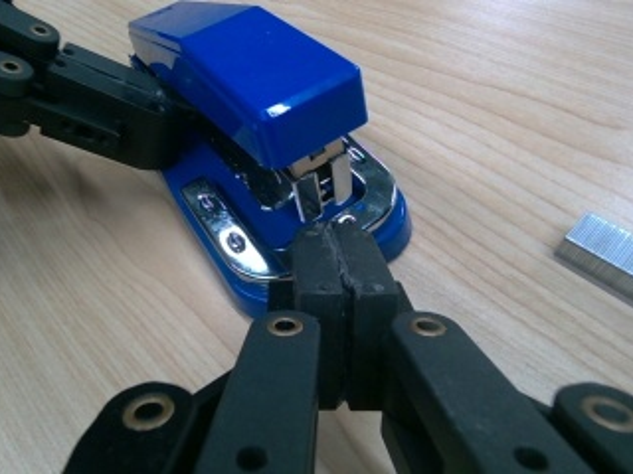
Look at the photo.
Between pixel x=220, y=111 and pixel x=182, y=237, what's closest to the camera? Answer: pixel x=220, y=111
So how much further back is pixel x=234, y=309 than pixel x=396, y=334, then, in centimetres? Just the number. Answer: 5.2
what depth is the stapler seen at x=262, y=74 at
Measure in centimetres. Just the number. Answer: 8.6
dist the stapler seen at x=262, y=74 to pixel x=30, y=336, in centimetres? Just the number. Answer: 10.3
Depth estimate for pixel x=30, y=336, please. Measure in centimetres. Just the number. Answer: 12.2
distance camera pixel x=408, y=145
Measure in centimetres. Just the number. Answer: 15.2
